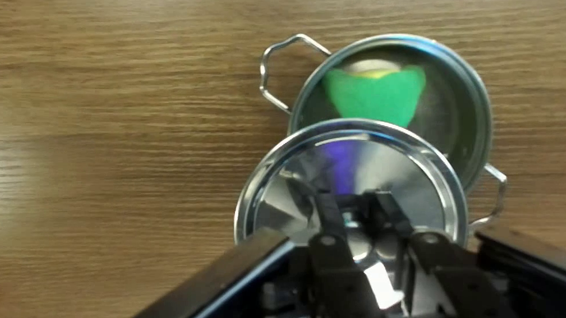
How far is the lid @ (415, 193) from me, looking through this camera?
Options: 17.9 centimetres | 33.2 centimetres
17.9 centimetres
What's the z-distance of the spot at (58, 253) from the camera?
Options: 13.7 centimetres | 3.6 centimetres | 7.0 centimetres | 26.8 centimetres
26.8 centimetres
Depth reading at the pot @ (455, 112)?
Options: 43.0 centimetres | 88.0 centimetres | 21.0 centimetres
21.0 centimetres
